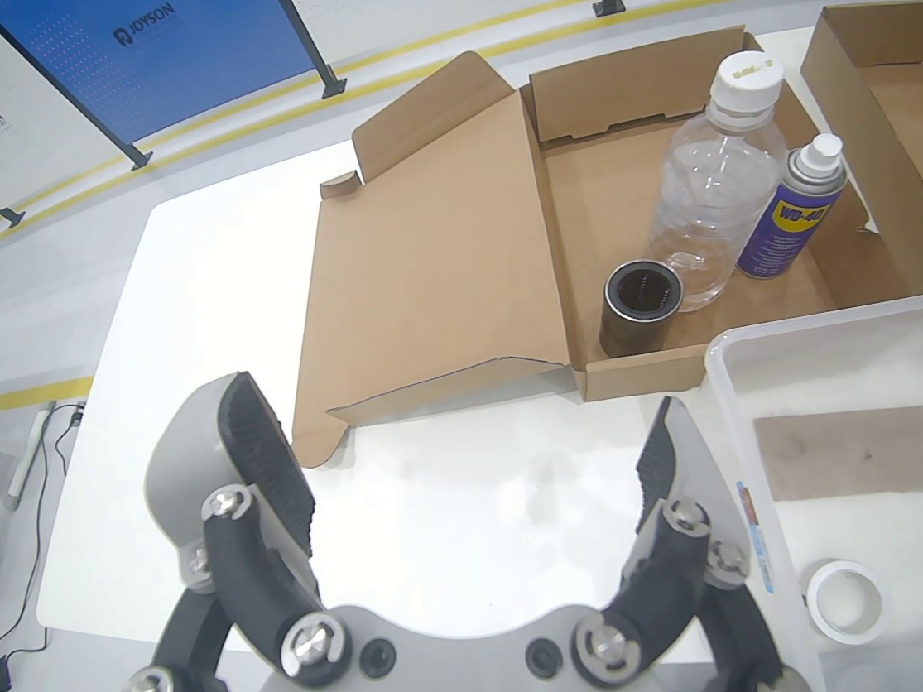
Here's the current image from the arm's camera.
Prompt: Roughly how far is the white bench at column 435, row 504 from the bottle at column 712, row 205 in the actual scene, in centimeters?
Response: About 27.9 cm.

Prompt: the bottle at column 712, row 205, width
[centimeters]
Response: About 6.5 cm.

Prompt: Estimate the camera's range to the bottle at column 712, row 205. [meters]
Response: About 0.219 m.

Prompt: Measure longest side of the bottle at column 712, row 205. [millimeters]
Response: About 127 mm.

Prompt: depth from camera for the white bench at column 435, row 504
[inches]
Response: About 12.8 in.

